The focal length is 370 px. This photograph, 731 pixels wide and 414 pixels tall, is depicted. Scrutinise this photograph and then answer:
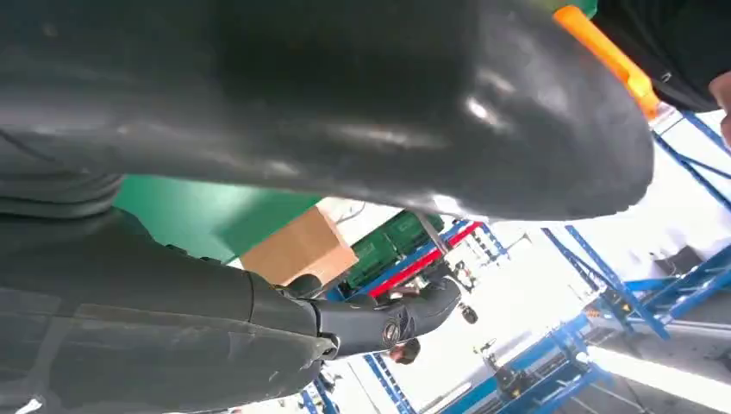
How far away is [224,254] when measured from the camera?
2.566 ft

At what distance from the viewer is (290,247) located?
2.679 feet

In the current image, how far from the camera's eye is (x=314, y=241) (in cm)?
81.3

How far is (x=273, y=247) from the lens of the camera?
823mm

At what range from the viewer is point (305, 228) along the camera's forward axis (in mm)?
824
